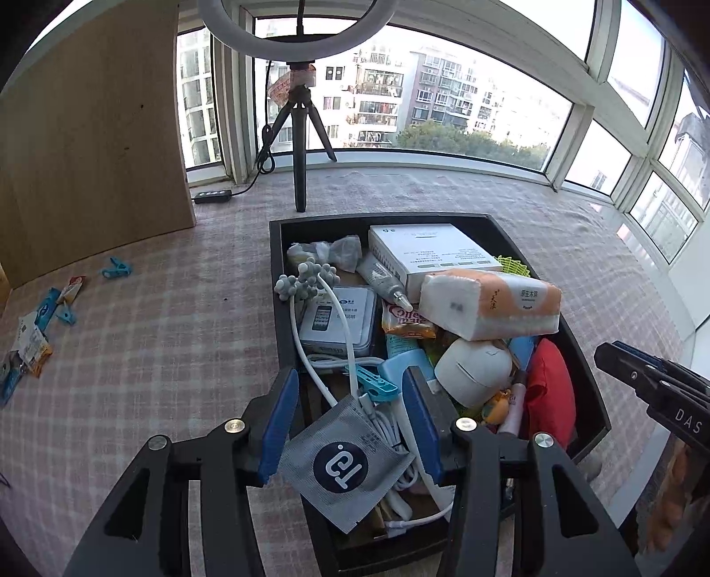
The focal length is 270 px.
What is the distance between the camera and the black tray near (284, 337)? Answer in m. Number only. 0.214
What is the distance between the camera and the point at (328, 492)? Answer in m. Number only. 0.147
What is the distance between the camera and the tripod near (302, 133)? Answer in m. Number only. 0.329
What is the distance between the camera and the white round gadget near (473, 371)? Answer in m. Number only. 0.170
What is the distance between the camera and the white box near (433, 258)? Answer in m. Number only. 0.265
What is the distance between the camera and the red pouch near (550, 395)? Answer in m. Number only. 0.174
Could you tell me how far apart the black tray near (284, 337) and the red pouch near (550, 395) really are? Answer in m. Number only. 0.230
